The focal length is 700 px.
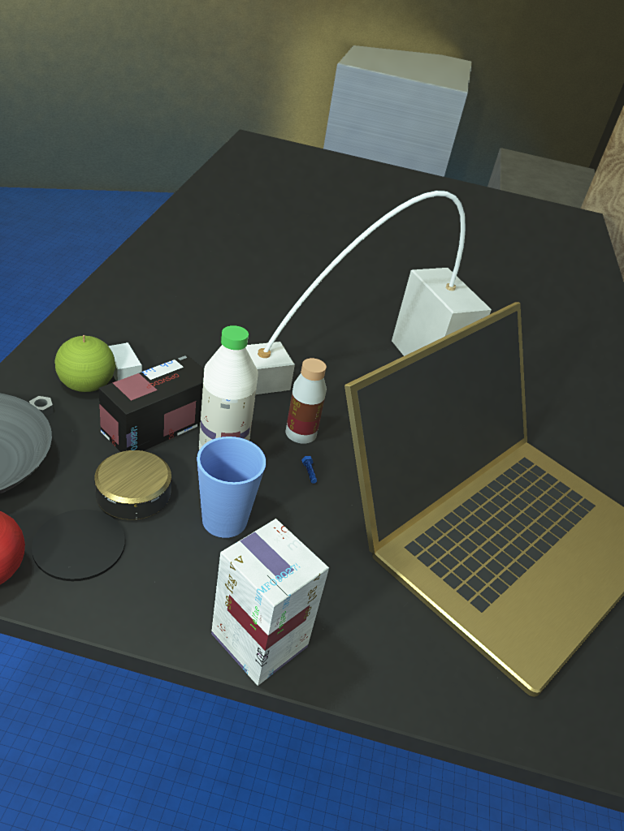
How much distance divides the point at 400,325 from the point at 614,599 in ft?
1.723

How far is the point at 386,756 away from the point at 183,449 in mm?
954

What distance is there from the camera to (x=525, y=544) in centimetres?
83.3

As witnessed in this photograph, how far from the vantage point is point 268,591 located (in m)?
0.585

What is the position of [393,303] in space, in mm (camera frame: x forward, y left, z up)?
(1258, -148, 204)

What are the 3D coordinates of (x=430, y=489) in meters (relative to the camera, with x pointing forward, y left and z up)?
(0.842, -0.143, -0.090)

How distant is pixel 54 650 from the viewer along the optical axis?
60.53 inches

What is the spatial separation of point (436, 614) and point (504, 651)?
0.078 m

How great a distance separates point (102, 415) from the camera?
861 mm

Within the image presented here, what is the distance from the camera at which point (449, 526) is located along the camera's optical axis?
2.742ft

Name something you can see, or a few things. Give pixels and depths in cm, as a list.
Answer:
- block (125, 361): 96.1 cm
- cup (225, 497): 73.1 cm

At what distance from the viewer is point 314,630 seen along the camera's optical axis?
0.712 meters

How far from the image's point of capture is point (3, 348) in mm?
2322

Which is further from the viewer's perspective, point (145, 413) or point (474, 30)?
point (474, 30)

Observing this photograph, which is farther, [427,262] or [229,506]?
[427,262]

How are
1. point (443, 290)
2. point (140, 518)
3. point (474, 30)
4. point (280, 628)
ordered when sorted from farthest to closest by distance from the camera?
point (474, 30) > point (443, 290) > point (140, 518) > point (280, 628)

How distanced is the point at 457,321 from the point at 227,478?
0.424 meters

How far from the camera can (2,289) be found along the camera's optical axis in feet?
8.495
